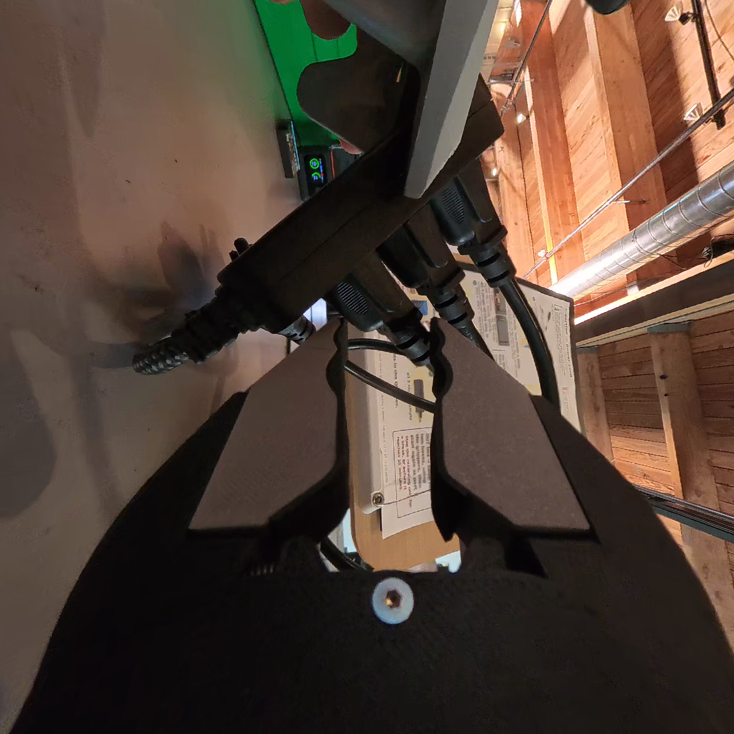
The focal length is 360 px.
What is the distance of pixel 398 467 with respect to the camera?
35.6 cm

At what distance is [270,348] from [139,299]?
0.607ft

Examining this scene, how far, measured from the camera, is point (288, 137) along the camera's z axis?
42.0cm

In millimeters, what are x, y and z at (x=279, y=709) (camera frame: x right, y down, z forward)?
(-10, 38, 43)

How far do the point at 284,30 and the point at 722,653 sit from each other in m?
0.524

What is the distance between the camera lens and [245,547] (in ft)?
0.204

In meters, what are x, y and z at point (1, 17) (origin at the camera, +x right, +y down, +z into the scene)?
(-0.100, -0.097, 0.103)

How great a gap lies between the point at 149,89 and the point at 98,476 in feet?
0.565

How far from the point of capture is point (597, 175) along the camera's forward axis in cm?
374.6

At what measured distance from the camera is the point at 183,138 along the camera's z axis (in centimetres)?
20.0

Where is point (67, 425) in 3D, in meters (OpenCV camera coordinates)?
(-0.092, 0.018, 0.120)

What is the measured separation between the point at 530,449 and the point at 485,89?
4.95 inches

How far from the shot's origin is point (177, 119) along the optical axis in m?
0.194

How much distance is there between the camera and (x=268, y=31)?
1.223 feet

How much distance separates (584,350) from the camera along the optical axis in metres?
4.058

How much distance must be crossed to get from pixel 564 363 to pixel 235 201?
21.13 inches

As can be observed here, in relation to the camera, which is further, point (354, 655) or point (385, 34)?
point (385, 34)

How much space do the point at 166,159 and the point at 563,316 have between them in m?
0.599

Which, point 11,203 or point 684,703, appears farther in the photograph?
point 11,203

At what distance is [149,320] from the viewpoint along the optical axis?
0.531 feet
